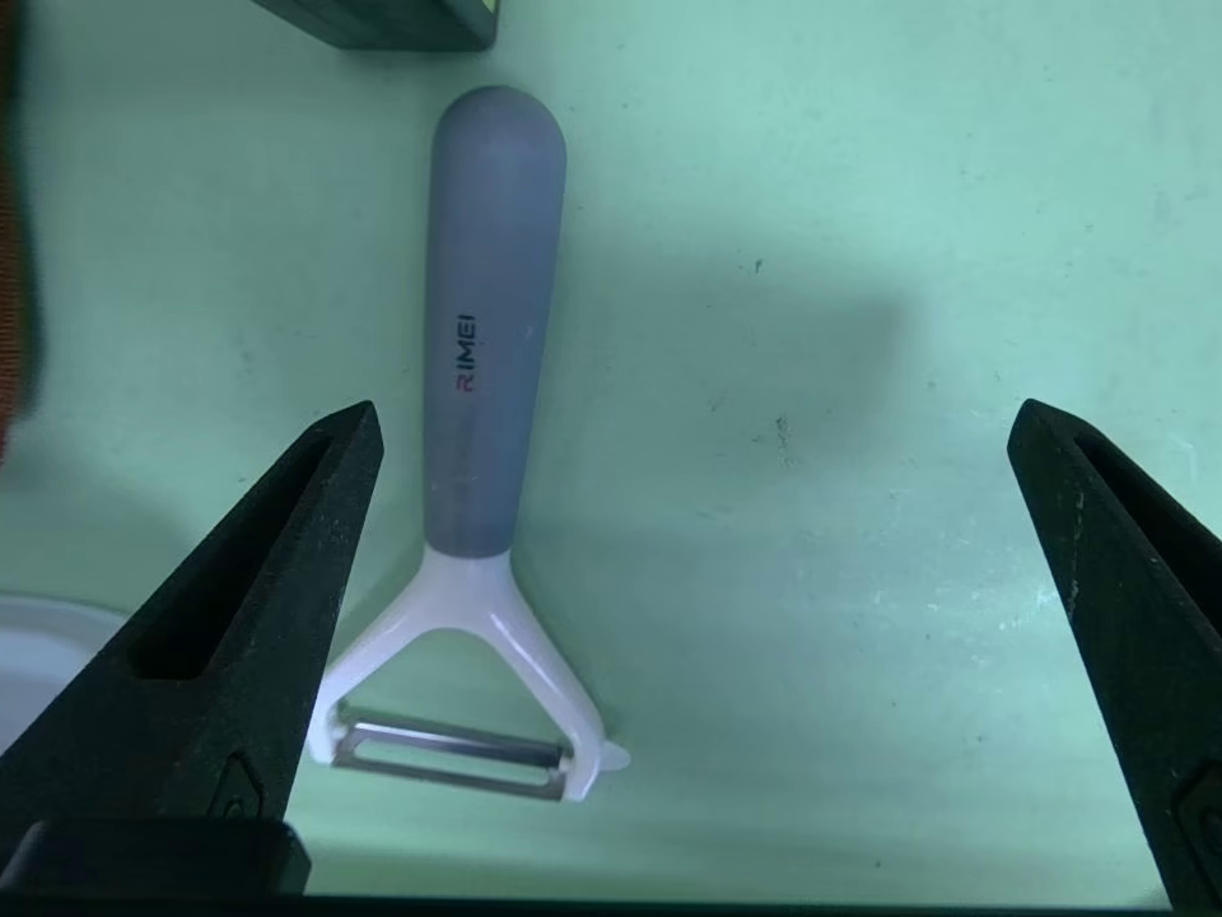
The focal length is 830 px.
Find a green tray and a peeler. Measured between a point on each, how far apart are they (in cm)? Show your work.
Green tray: pixel (945, 255), depth ≈ 15.9 cm
Peeler: pixel (488, 381), depth ≈ 15.2 cm
Difference across the image ≈ 9.0 cm
Depth difference = 15.9 - 15.2 = 0.7 cm
Distance = sqrt(difference across the image^2 + depth difference^2) = sqrt(9.0^2 + 0.7^2) = 9.0 cm
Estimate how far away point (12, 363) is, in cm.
16.5
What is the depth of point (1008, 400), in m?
0.16
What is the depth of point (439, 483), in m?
0.16
